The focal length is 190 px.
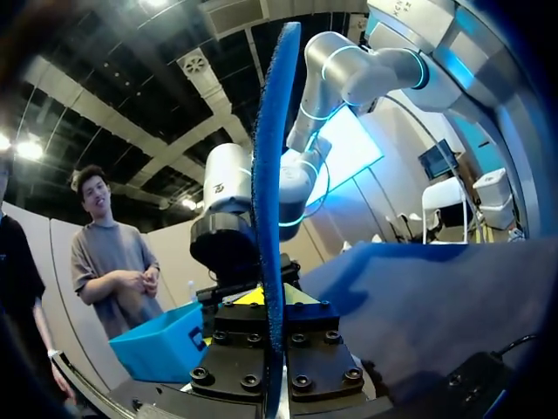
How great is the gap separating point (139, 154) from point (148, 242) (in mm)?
2871

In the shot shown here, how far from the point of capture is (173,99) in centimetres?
290.0

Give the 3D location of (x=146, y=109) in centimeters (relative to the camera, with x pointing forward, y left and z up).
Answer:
(267.1, 276.5, 218.9)

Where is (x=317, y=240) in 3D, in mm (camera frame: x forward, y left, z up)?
(2235, -497, -330)

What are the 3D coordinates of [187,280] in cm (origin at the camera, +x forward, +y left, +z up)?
(224.5, 125.4, -93.3)

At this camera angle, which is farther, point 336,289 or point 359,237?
point 359,237

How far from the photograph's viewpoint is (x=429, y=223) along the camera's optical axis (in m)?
1.357

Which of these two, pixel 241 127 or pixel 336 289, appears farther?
pixel 241 127

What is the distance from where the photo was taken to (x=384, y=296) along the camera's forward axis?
30.8 centimetres

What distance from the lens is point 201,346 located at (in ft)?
1.136

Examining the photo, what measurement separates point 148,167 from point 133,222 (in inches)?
73.82

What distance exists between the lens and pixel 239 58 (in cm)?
273.7

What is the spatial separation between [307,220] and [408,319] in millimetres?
2088

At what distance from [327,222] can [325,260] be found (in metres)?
0.501

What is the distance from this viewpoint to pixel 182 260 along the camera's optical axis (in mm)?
2318

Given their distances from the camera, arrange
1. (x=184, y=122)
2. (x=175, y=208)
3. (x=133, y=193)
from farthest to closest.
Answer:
(x=175, y=208) > (x=133, y=193) > (x=184, y=122)

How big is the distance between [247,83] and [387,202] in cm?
381.5

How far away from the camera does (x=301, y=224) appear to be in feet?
7.479

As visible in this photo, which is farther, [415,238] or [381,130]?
[381,130]

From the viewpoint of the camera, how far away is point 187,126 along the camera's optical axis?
3709 mm

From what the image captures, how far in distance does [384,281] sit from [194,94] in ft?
14.275

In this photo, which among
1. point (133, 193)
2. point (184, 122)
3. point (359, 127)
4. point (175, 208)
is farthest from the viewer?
point (175, 208)

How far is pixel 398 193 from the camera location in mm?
1944
